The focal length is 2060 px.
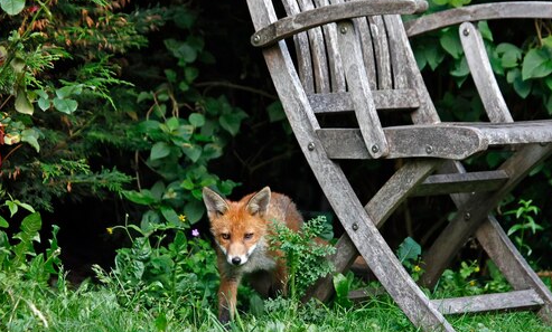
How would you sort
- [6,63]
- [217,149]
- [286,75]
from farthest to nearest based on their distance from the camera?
[217,149]
[286,75]
[6,63]

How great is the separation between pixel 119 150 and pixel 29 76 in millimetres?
2867

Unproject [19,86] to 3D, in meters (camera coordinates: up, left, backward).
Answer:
(0.29, 0.94, -7.53)

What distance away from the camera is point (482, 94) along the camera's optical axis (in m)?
9.19

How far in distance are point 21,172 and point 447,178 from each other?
1.83 metres

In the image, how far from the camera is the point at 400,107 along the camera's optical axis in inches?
365

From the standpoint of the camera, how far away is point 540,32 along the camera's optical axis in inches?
426

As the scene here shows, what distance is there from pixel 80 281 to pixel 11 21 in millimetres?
2049

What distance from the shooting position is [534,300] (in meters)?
8.76

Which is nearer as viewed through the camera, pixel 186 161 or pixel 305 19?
pixel 305 19

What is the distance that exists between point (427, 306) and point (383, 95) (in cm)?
164

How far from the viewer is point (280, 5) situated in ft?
38.1

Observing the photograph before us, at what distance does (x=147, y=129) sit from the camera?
10.1m

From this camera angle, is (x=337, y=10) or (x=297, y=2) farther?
(x=297, y=2)

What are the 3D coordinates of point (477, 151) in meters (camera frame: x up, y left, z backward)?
(0.05, -0.72, -7.34)

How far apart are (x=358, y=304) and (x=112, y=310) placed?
1.95m

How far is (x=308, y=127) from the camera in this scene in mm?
8578

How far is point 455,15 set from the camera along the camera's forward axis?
9.34 m

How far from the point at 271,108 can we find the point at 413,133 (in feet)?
11.5

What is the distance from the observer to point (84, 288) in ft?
26.1

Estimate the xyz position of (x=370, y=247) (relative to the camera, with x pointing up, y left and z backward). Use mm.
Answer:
(-325, -374, -8189)

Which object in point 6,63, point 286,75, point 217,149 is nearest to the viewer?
point 6,63

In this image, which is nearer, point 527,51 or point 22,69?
point 22,69
